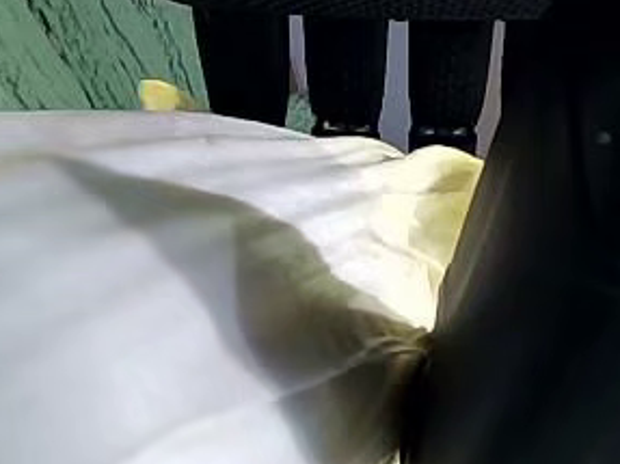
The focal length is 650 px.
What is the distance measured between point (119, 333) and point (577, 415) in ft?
0.175

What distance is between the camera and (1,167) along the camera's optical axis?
0.303ft

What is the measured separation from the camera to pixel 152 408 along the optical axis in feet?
0.268

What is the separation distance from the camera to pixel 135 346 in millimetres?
84

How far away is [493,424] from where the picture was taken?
72 mm

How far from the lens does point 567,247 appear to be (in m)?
0.055

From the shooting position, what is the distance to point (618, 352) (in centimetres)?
5.8

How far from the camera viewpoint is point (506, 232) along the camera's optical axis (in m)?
0.062

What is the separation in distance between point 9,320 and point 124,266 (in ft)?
0.044

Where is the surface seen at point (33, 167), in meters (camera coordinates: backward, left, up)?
(-0.093, 0.036, 0.009)

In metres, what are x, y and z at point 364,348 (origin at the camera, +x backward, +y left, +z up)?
(-0.080, -0.007, -0.014)

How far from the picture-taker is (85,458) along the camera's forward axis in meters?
0.077

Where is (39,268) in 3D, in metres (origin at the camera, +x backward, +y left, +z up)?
(-0.085, 0.032, -0.004)

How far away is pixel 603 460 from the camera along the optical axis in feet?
0.222
